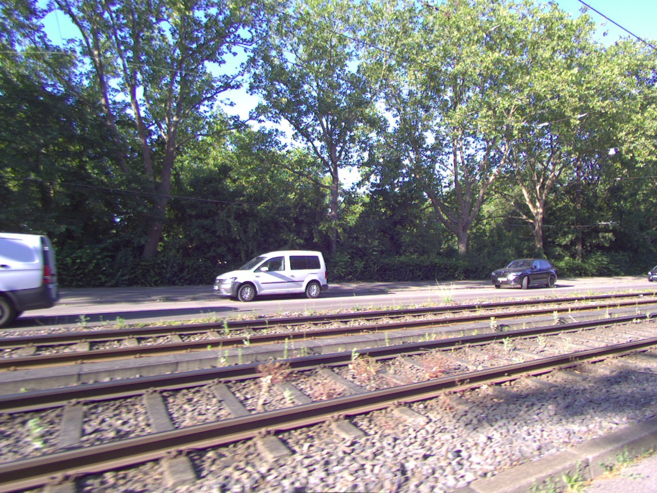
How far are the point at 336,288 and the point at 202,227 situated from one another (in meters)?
7.09

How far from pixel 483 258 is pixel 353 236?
37.6 ft

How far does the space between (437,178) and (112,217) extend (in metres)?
23.2

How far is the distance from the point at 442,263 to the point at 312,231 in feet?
32.5

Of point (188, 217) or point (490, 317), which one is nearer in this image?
point (490, 317)

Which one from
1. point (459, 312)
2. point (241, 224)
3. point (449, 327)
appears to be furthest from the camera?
point (241, 224)

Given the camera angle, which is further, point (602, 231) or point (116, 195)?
point (602, 231)

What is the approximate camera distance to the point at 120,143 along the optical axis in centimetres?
1735

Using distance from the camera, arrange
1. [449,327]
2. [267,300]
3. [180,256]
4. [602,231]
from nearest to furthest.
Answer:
[449,327] < [267,300] < [180,256] < [602,231]

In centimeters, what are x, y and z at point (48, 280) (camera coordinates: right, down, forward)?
(-586, 69, 866)

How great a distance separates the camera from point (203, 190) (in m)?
21.0

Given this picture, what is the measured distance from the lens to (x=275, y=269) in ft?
49.3

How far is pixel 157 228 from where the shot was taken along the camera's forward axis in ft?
63.1

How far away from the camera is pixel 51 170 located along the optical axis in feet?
51.2

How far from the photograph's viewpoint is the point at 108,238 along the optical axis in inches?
696

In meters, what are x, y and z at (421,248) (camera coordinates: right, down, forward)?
(6.34, 0.13, 27.39)

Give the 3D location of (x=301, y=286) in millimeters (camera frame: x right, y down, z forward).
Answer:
(-1029, 1462, 15539)

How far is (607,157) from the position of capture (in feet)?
95.4

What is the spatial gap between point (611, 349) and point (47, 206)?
21247mm

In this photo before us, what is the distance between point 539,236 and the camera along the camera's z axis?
117 ft

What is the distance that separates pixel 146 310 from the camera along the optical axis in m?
10.9

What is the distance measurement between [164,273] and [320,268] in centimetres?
744

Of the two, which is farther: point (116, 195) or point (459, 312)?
point (116, 195)
